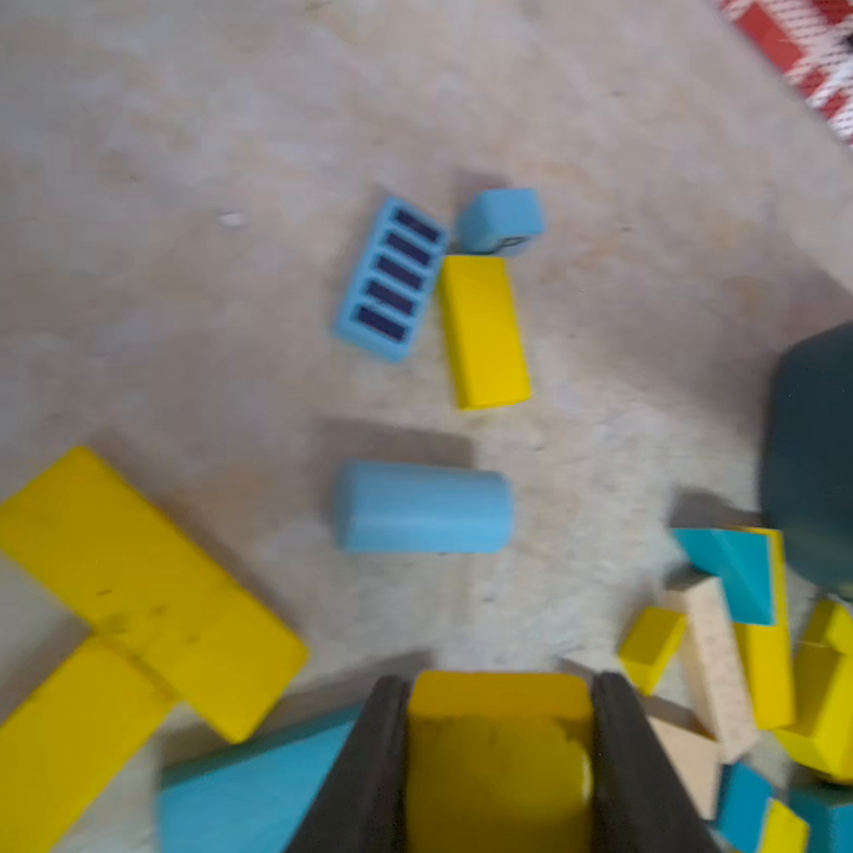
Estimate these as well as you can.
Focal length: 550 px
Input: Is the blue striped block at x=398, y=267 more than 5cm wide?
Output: No.
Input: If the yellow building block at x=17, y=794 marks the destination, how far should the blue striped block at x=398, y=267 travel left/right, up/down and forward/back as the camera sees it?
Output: 8.1cm left, 14.0cm down and 8.0cm back.
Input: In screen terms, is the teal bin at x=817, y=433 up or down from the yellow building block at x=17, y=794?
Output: Up.
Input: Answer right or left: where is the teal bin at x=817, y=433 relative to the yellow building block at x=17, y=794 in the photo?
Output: Right.
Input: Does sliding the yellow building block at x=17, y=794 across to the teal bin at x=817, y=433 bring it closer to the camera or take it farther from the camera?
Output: Farther.
